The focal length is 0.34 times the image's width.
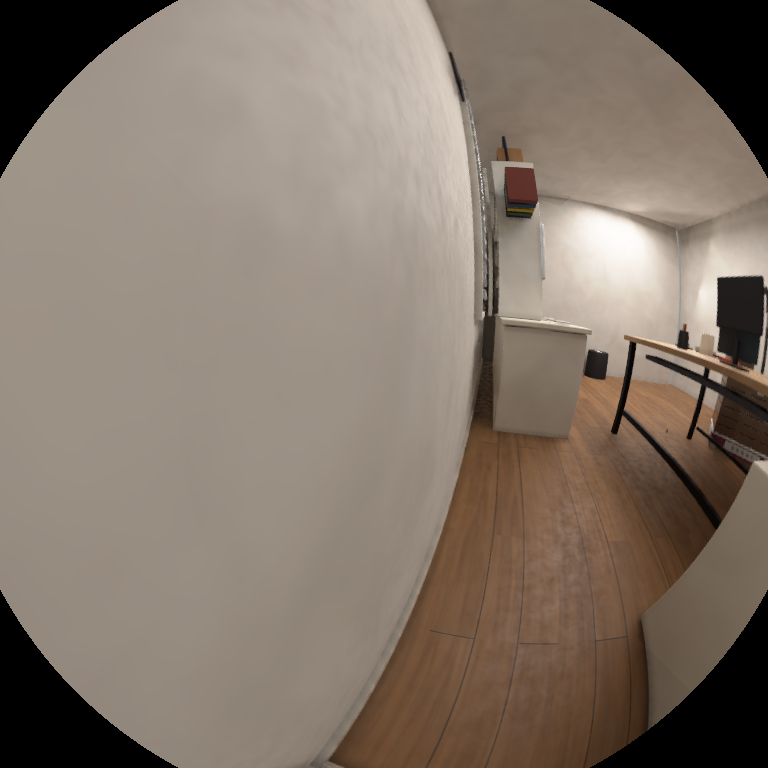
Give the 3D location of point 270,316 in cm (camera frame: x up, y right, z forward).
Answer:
(2.8, -4.8, 10.1)

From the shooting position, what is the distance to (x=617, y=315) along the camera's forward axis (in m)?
2.76

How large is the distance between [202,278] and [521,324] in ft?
5.33

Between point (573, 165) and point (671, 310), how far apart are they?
2829mm

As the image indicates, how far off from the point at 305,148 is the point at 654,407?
11.526 feet

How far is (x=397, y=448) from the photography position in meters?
0.28

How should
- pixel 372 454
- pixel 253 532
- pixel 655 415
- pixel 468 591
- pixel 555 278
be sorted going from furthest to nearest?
pixel 555 278
pixel 655 415
pixel 468 591
pixel 372 454
pixel 253 532

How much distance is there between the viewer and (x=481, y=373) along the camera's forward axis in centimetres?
314.8

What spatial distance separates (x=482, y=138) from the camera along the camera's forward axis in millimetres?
1712

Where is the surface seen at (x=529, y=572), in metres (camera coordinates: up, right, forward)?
(-0.639, 0.493, 0.631)

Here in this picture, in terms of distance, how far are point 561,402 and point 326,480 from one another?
1737 mm

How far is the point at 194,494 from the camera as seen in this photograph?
2.78 inches

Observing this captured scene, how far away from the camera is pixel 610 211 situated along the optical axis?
7.552 feet

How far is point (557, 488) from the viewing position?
102.7 centimetres

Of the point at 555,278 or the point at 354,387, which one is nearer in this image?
the point at 354,387

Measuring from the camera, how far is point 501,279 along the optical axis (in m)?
1.75

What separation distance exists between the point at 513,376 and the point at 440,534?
1087 millimetres

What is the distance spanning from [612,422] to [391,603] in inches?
90.04

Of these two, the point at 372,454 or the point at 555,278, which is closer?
the point at 372,454

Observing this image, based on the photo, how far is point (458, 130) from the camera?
2.325ft

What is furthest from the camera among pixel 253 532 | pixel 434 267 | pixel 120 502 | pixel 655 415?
pixel 655 415

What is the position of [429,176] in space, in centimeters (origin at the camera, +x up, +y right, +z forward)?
(31.8, 7.0, 31.0)

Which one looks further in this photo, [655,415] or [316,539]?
[655,415]
